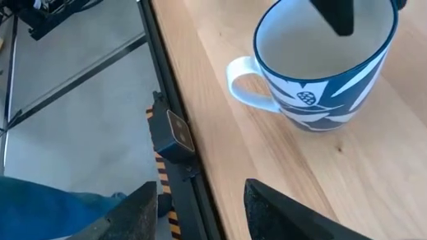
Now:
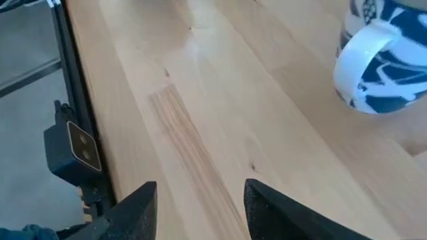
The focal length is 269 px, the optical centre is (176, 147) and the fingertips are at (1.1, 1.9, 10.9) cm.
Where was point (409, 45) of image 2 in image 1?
out of view
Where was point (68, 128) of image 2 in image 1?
[168, 116]
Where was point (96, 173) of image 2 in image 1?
[191, 153]
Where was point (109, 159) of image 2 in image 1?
[198, 139]
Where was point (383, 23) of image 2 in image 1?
out of view
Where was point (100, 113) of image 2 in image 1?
[189, 99]
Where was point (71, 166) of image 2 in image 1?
[172, 147]
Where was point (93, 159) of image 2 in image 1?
[187, 141]
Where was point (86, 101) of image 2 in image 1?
[175, 88]
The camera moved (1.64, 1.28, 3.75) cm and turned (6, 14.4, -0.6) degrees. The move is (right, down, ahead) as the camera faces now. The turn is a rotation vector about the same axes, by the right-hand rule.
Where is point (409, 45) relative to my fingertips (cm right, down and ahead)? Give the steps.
Match in image 1: out of view, so can't triangulate
Estimated depth ≈ 15.2 cm
Right of the camera ≈ 13.3 cm
Down from the camera ≈ -5.9 cm
Offset = (right, down, depth) - fingertips = (13.3, -5.9, 15.2) - (1.1, 1.9, 10.9) = (12.2, -7.8, 4.3) cm
Between the fingers? no
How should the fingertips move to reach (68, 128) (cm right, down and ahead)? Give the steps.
Match in image 1: (168, 116)
Lens distortion: small
Without the rotation = (168, 116) rotated by (-6, -14.4, 0.6) degrees = (99, 143)
Disparity in x = 99 - 68 = 31 px
Pixels from centre = 99 - 176 = -77 px
Depth = (focal length · move right - pixels from centre · move ahead) / disparity = (269 · 1.64 - (-77) · 3.75) / 31 = (441.16 - (-288.75)) / 31 = 729.91 / 31 = 23.5 cm
Right of the camera = (x - centre x) · depth / focal length = (68 - 176) · 23.5 / 269 = -9.4 cm
Down from the camera = (y - centre y) · depth / focal length = (128 - 147) · 23.5 / 269 = -1.7 cm
Offset = (right, down, depth) - fingertips = (-9.4, -1.7, 23.5) - (1.1, 1.9, 10.9) = (-10.5, -3.6, 12.6) cm
Between the fingers? no
